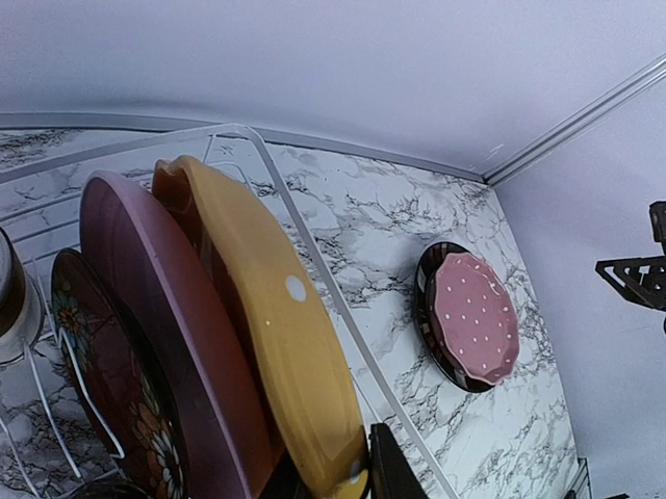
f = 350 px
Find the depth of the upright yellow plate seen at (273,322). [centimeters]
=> 7.1 centimeters
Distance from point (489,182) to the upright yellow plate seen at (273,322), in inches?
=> 32.7 inches
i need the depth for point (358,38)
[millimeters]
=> 338 millimeters
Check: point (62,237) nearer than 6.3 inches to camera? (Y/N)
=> N
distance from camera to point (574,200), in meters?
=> 0.636 meters
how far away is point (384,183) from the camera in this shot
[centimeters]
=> 51.7 centimeters
